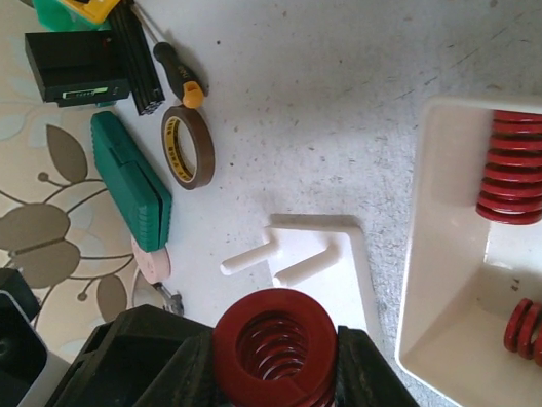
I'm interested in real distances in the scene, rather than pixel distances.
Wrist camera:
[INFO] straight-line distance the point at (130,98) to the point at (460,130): 54 cm.
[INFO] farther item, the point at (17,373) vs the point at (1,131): The point at (1,131).
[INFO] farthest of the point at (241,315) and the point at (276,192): The point at (276,192).
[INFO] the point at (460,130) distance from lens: 18 cm.
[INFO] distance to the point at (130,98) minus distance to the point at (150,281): -10 cm.
